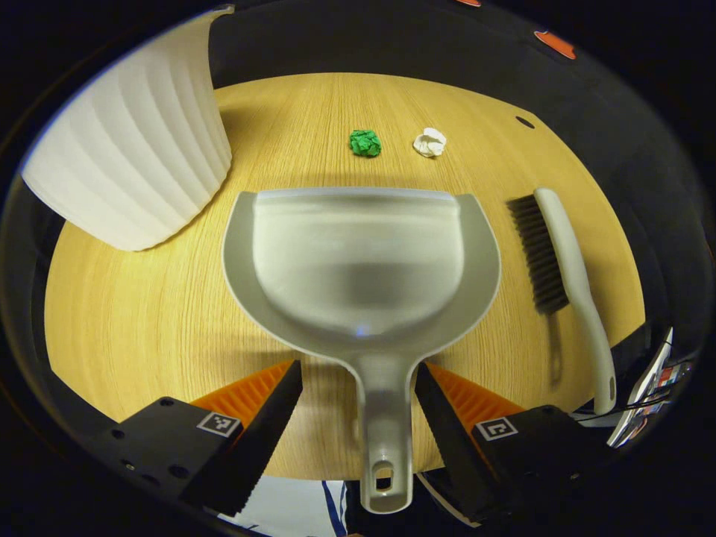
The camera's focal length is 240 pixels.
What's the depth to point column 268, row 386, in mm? The depth of point column 268, row 386 is 102mm.
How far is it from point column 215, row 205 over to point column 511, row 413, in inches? distance from point column 215, row 205 to point column 511, row 413 is roughly 11.4in
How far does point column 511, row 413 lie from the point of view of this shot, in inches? In this image, the depth of point column 511, row 413 is roughly 2.8in.
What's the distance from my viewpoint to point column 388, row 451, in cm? Relative to the camera, point column 388, row 451 sits at a depth of 9.0cm.
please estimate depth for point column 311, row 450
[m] Measured from the camera, point column 311, row 450 is 0.133m away.
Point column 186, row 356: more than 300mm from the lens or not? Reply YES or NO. NO.
